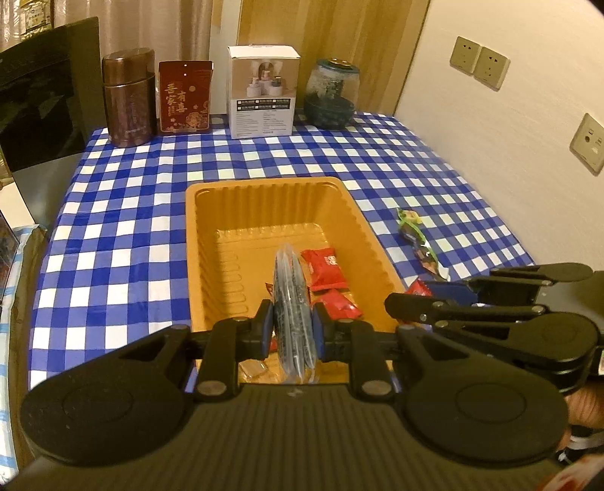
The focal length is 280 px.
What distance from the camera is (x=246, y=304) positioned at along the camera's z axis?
317 mm

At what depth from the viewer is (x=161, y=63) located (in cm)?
41.2

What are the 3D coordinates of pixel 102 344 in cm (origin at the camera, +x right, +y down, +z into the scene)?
(-21.0, 11.6, 24.0)

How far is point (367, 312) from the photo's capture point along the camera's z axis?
31.8 cm

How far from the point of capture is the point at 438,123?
2.142 feet

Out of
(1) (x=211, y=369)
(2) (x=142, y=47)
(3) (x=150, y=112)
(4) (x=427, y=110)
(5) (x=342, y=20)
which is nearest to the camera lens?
(1) (x=211, y=369)

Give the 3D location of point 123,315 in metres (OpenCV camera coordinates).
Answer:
(-0.196, 0.087, 0.271)

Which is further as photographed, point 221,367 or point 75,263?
point 75,263

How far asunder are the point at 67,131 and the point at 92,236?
1.04 m

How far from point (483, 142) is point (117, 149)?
2.701 ft

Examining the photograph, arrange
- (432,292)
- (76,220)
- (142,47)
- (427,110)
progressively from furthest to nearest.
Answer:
(142,47) > (427,110) > (76,220) > (432,292)

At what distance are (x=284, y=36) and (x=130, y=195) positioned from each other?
48.7 cm

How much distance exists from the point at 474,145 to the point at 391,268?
1.644 ft

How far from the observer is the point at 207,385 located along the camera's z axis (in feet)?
0.20

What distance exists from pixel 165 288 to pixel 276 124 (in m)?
0.41

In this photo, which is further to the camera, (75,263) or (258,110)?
(258,110)

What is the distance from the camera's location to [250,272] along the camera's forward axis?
13.75 inches

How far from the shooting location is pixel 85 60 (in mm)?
503

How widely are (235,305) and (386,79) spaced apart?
0.75 m

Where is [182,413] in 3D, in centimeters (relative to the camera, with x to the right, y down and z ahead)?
(-2.4, 3.7, 4.8)

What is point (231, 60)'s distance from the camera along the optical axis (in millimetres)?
436

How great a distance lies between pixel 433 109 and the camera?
2.148 feet

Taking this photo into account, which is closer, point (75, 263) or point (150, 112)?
point (75, 263)
